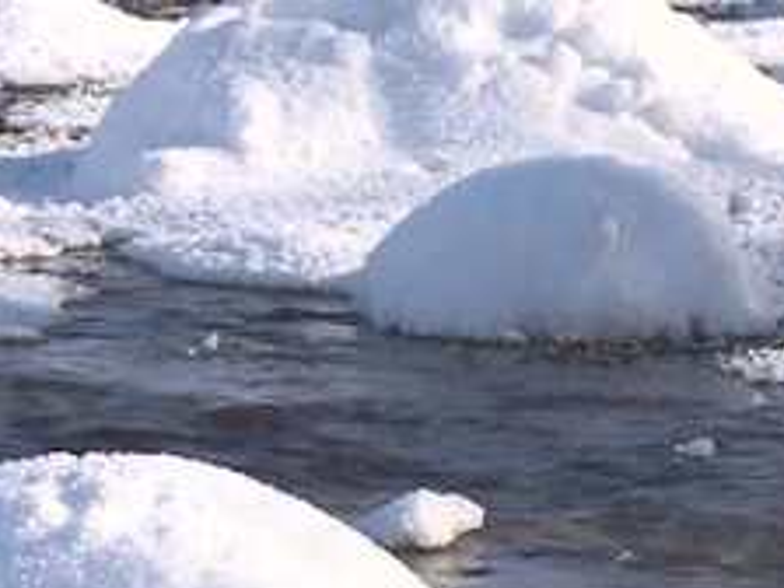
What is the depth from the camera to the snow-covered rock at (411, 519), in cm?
1129.7
